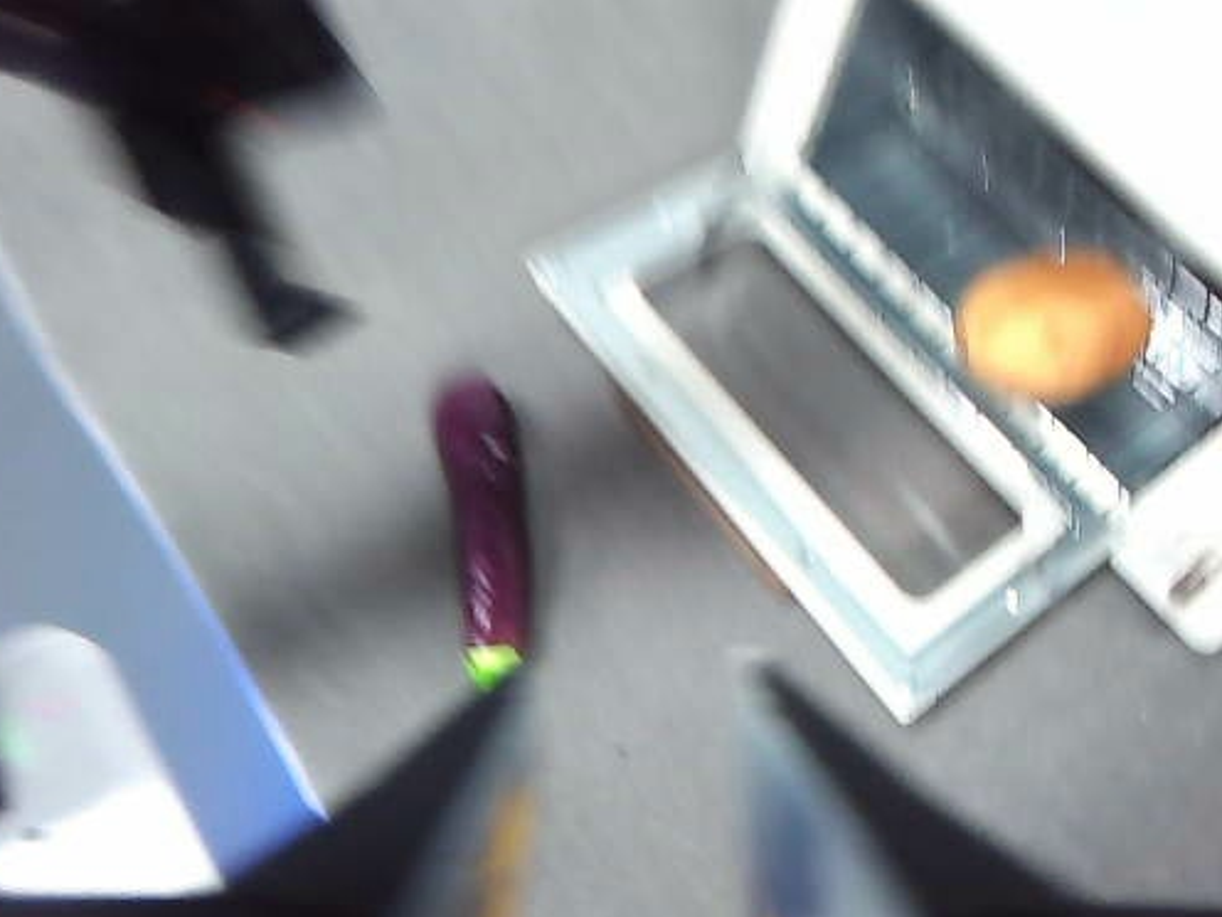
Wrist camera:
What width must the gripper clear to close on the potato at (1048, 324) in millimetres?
82 millimetres

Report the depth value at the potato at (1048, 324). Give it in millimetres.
493 millimetres

